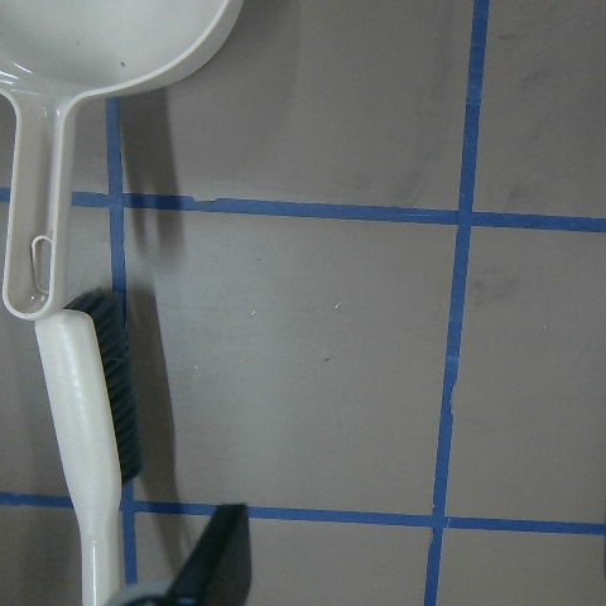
Determine the lateral and vertical displacement of the end effector required to align it with the handle @ (33, 291) in the gripper's own frame. [centimeters]
left 22.0, up 4.8
Would the hand remain short of the handle @ (33, 291) following a 39 centimeters forward move along its axis?
no
